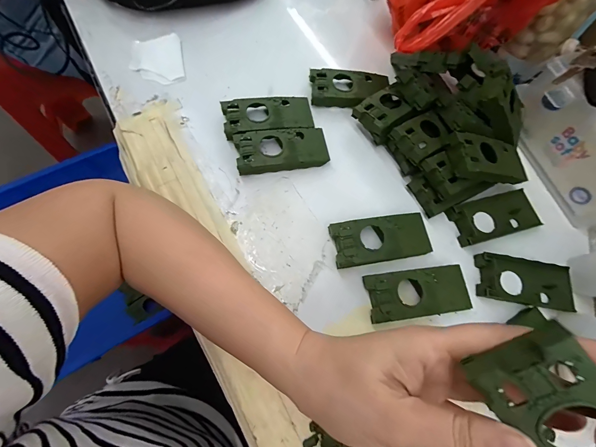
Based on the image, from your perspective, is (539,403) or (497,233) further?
(497,233)

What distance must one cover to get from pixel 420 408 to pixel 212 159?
293mm

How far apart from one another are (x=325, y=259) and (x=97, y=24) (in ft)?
1.416

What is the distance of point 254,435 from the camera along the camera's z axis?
235 millimetres

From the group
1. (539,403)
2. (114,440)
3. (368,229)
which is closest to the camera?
(539,403)

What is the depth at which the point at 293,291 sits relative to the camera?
27.6 cm

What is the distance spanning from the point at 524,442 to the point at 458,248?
217 millimetres

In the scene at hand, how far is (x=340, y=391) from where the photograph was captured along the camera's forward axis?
0.142 meters

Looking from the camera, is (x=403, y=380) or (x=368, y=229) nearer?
(x=403, y=380)

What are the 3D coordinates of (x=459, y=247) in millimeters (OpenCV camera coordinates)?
(180, 27, 305)

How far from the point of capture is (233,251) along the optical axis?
28.5cm

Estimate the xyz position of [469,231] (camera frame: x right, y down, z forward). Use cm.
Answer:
(18.5, 0.9, 29.5)

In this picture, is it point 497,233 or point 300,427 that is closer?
point 300,427

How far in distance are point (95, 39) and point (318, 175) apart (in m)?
0.342

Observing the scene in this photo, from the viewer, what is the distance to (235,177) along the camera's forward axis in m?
0.312

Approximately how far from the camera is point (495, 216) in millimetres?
321

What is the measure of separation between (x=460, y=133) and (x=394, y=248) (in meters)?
0.136

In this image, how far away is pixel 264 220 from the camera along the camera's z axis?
297 mm

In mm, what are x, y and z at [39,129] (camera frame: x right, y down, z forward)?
(-836, -304, 887)

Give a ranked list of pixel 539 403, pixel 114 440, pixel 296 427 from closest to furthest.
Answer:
pixel 539 403 → pixel 114 440 → pixel 296 427

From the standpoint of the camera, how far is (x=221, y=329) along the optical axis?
0.603 feet

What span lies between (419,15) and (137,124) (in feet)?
1.069

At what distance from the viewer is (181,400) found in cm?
36.5
